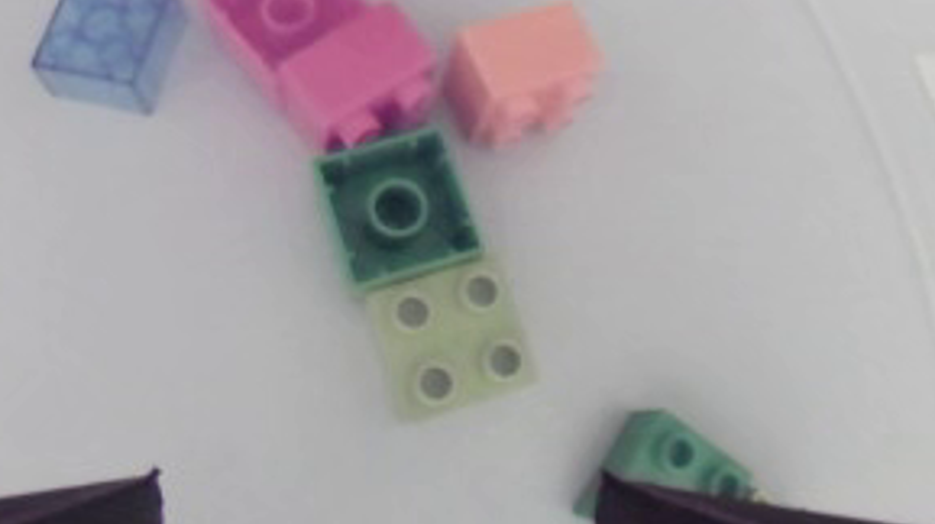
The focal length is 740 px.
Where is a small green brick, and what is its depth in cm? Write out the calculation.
Pixel: (393, 185)
Endpoints: (377, 142), (418, 272)
Apparent size = √((418 - 377)² + (272 - 142)²) = 136 px
Physical size ≈ 3.1 cm
Distance = focal length · physical size / apparent size = 740 · 3.1 / 136 = 16.9 cm
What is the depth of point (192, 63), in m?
0.19
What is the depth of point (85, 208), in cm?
18.0
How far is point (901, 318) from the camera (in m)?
0.19
